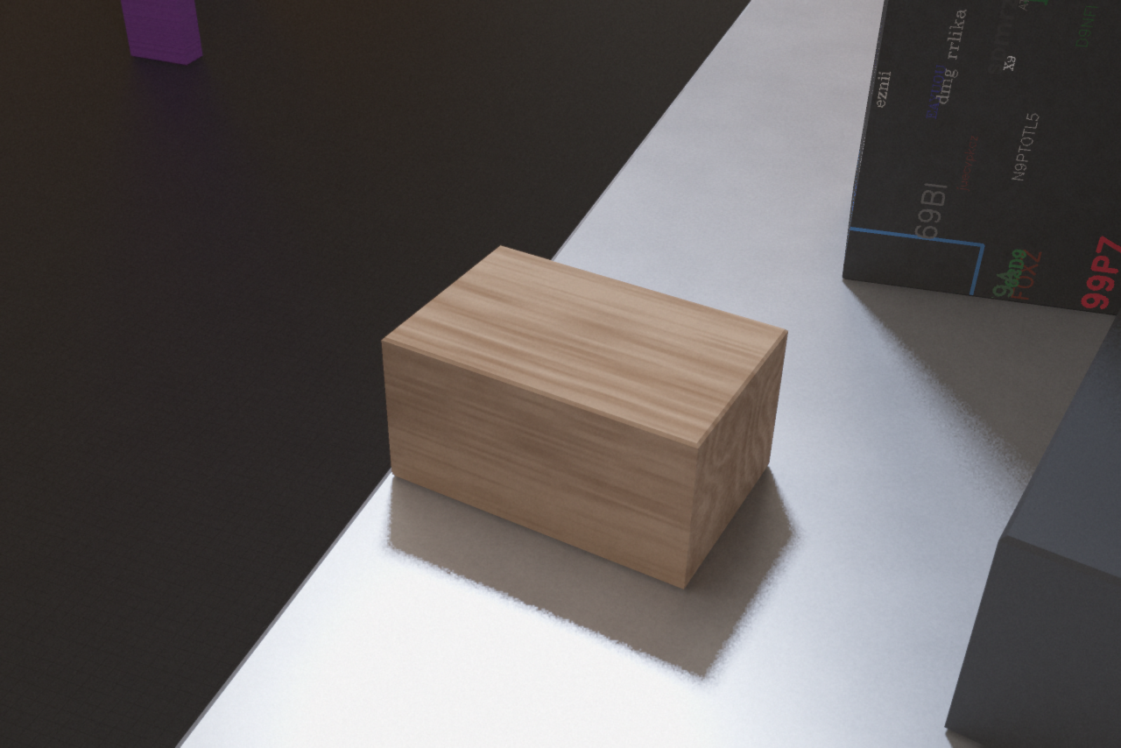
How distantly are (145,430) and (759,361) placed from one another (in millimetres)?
1400

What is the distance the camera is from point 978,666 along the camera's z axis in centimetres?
18.1

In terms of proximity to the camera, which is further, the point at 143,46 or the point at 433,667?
the point at 143,46

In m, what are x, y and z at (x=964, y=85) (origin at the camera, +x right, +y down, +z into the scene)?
(0.087, -0.062, 0.269)

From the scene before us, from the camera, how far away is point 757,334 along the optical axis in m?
0.223

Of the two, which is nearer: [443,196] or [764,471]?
[764,471]

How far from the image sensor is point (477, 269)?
24.1 centimetres

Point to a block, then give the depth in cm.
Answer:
(585, 408), 20.5 cm

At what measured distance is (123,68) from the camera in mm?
2469

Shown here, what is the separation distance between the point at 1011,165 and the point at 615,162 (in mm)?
1902

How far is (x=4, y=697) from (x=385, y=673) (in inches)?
44.01

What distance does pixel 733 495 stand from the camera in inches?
8.87

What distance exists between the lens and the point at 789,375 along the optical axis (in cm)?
26.9

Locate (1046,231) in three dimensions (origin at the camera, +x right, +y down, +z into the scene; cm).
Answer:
(11.0, -3.2, 28.3)

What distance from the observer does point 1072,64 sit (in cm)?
26.2

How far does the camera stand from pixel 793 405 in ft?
0.852

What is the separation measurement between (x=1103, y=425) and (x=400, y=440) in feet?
0.394

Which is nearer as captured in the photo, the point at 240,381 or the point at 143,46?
the point at 240,381
